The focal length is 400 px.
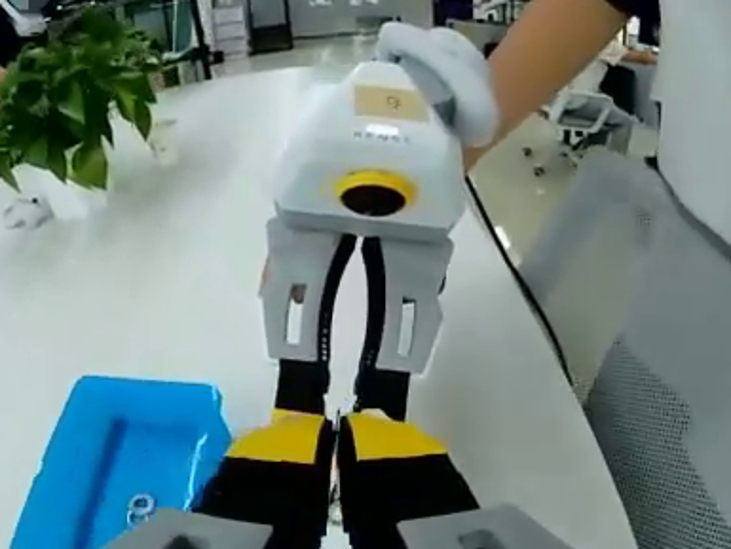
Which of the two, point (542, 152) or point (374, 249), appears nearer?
point (374, 249)

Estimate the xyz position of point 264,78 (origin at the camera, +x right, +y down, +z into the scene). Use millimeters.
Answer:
(-384, -758, 1393)

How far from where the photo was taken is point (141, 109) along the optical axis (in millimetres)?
510

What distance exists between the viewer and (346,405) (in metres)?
0.298

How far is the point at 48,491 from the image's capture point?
17.4 cm

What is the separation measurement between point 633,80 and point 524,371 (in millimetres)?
4166

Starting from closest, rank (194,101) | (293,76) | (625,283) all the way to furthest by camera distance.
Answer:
(625,283), (194,101), (293,76)

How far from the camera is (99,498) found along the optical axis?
0.698ft

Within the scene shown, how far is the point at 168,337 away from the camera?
354 mm

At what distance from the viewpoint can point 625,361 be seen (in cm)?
29.6

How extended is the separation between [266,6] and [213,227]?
6.292 meters

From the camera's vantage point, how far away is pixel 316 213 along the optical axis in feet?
0.494

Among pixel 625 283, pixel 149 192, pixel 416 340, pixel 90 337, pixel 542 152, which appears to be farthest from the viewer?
pixel 542 152

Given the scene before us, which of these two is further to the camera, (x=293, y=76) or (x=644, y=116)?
(x=644, y=116)

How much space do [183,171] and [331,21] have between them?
5965mm

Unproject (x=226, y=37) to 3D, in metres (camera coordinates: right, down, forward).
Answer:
(-2.143, -3.725, 5.250)

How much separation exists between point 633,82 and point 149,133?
422.3cm

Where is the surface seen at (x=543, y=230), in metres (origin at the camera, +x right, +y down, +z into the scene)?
(0.186, -0.042, 0.387)

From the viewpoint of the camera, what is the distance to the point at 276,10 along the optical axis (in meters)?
5.159

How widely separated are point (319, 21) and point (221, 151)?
5.874 metres

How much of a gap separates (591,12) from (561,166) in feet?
8.588

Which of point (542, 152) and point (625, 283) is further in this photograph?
point (542, 152)

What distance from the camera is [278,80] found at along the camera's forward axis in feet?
4.346
